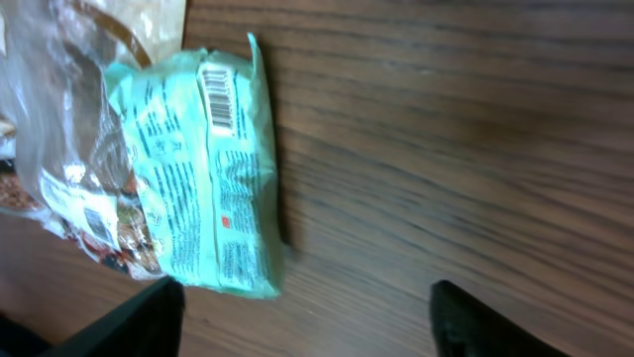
The physical length of the green packet at 190,104 comes to roughly 11.7 centimeters.
The distance between the lens and the barcode at 216,78 is 12.9 centimeters.
